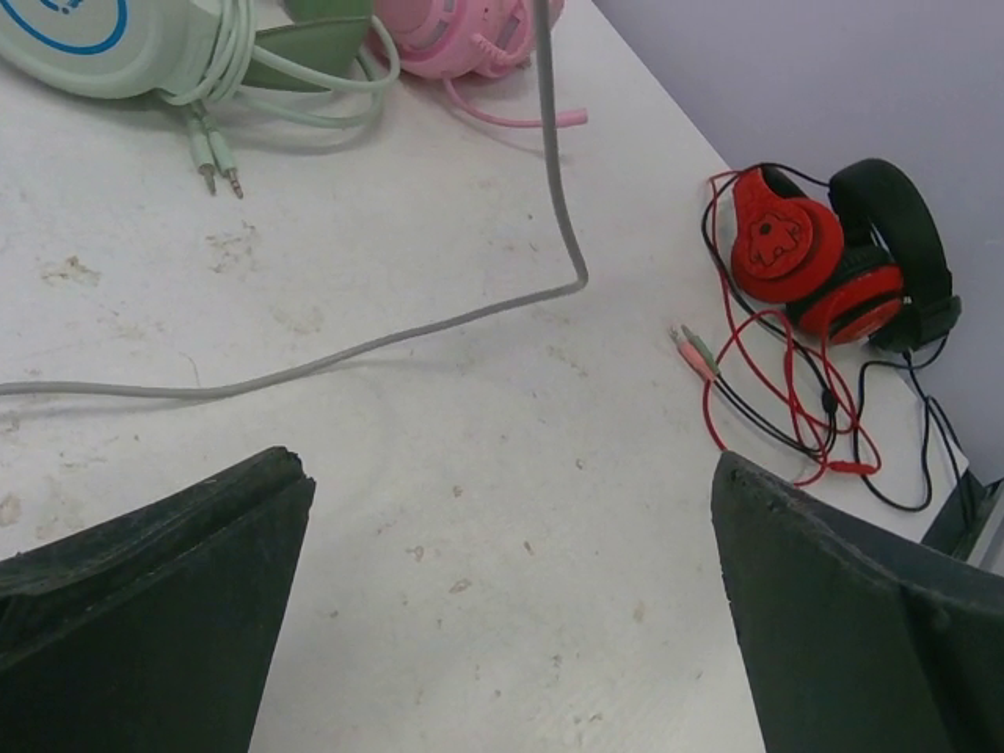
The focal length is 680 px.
Q1. Set the gripper width for the headset near (841, 259): how wide is it?
A1. The headset near (841, 259): about 159 mm.

Q2. Now determine: the headset near (841, 259) or the pink headphones near (458, 38), which is farther from the camera?
A2. The headset, I'd say.

